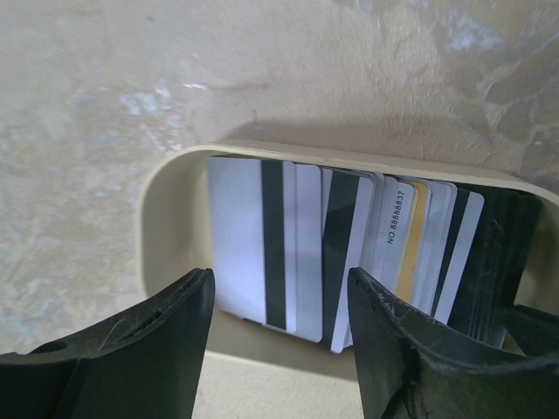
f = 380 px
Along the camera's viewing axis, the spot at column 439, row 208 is 157 mm out.
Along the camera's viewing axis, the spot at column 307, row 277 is 175 mm out.
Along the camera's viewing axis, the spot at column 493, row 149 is 168 mm out.
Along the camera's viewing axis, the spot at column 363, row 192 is 155 mm out.
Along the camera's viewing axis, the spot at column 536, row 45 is 154 mm out.
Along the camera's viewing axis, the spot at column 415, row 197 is 160 mm out.
